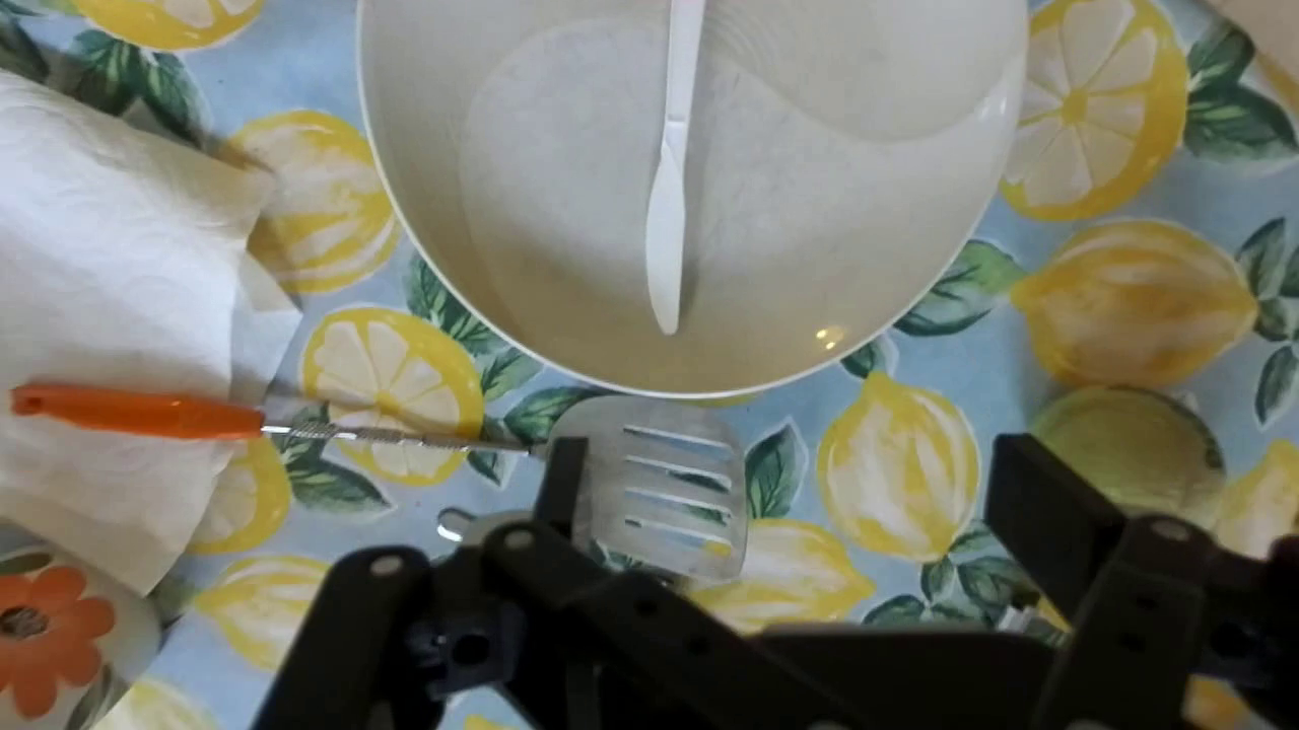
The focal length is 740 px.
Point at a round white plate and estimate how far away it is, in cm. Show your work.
Pixel: (863, 222)
Edge pixels: (392, 199), (990, 199)
Size in pixels = 990 − 392 = 598 px
Physical size ≈ 20.9 cm
Distance from the camera = focal length × physical size / size in pixels = 740 × 20.9 / 598 = 25.9 cm
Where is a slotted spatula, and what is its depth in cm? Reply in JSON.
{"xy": [660, 487], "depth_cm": 30.6}
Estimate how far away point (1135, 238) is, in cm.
29.1
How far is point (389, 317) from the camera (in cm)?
30.7
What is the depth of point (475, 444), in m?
0.321
